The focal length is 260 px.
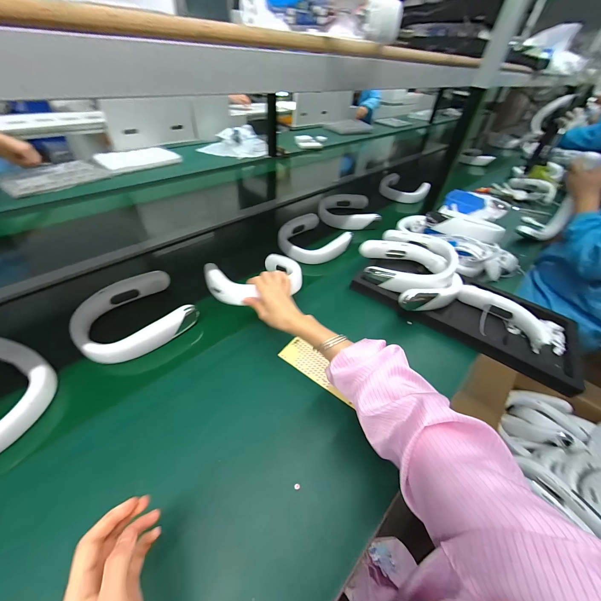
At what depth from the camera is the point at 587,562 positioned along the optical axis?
16.0 centimetres

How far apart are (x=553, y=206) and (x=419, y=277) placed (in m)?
0.943

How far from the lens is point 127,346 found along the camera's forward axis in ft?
1.562

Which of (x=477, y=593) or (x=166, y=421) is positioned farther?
(x=166, y=421)

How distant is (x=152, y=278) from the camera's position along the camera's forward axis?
0.607m

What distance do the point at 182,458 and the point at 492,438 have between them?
1.589 feet

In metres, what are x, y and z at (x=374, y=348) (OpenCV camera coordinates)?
(0.109, 0.070, 0.389)

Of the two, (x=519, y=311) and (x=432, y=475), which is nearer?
(x=432, y=475)

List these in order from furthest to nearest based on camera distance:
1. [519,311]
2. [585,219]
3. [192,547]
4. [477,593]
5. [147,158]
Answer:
[147,158], [585,219], [519,311], [192,547], [477,593]

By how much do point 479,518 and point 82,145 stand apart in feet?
7.986

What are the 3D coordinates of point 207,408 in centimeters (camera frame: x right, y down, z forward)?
(-18.3, 21.3, 52.0)

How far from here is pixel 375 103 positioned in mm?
2221

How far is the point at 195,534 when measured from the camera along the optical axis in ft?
1.088

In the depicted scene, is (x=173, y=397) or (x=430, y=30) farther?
(x=430, y=30)

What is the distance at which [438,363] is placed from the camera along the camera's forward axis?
593 millimetres

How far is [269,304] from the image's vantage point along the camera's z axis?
46.2 centimetres

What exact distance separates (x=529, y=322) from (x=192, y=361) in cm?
73.4

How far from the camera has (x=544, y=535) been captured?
17.9 cm

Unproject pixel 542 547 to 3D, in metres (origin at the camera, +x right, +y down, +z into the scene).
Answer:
(0.157, 0.160, 0.171)

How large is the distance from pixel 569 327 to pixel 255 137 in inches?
62.36

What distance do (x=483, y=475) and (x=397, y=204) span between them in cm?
117.2

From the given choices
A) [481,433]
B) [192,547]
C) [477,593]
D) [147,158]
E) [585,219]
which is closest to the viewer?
[477,593]

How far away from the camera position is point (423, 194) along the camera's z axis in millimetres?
1108
